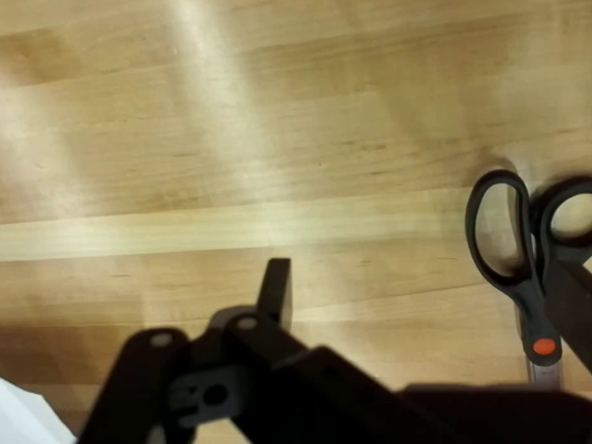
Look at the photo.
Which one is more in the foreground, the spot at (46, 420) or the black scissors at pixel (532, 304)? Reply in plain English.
That's the black scissors at pixel (532, 304).
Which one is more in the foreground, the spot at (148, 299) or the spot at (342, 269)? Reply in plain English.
That's the spot at (342, 269).
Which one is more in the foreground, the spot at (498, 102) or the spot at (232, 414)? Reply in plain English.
That's the spot at (232, 414).
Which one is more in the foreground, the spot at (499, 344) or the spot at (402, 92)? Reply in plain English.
That's the spot at (402, 92).
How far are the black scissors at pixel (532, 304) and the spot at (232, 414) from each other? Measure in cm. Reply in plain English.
Around 18.3 cm, point to point.
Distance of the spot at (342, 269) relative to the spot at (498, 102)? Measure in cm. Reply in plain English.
Close to 12.0 cm.
